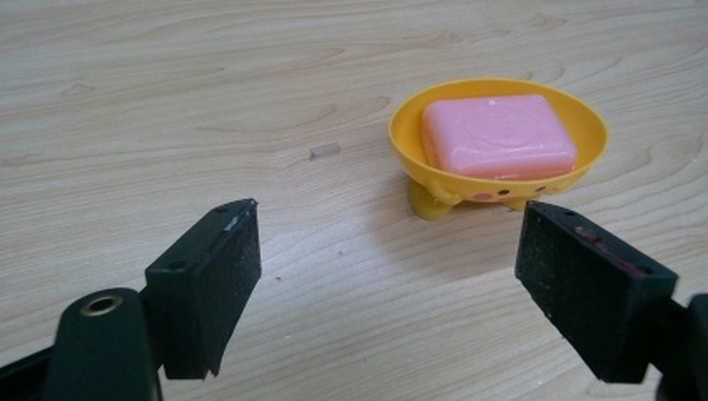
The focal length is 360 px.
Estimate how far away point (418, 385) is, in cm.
18.1
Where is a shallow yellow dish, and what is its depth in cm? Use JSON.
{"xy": [441, 187], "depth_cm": 19.0}
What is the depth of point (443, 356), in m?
0.19
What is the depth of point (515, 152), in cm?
19.1
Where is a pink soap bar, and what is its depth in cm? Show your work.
Position in the image: (495, 137)
Opposite edges: (423, 137), (568, 137)
Size in the image = 568 - 423 = 145 px
Actual size ≈ 7.8 cm
Depth = focal length × actual size / size in the image = 360 × 7.8 / 145 = 19.4 cm
